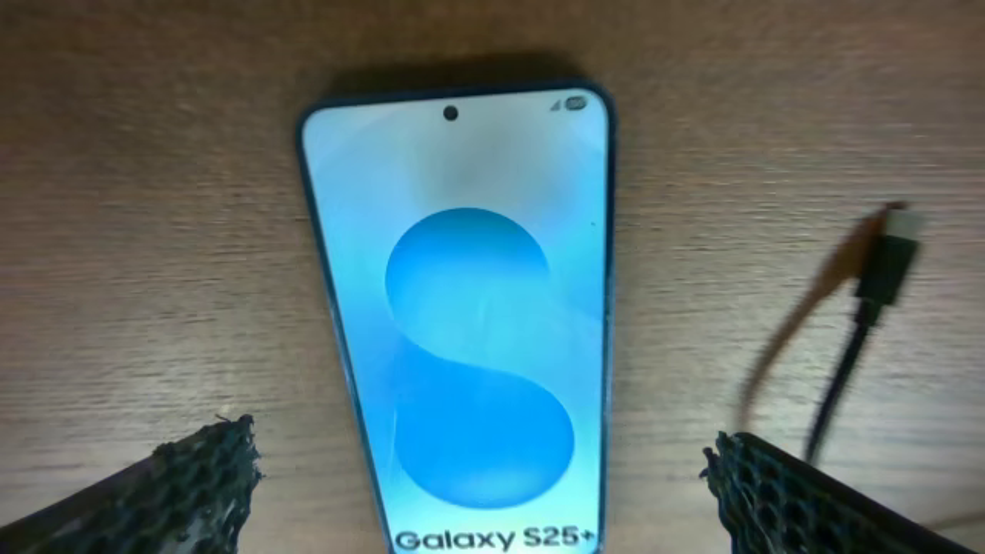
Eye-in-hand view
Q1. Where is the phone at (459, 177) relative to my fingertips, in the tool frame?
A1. 0.3 inches to the left, 1.6 inches up and 1.9 inches forward

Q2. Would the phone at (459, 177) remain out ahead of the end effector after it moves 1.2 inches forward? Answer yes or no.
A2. yes

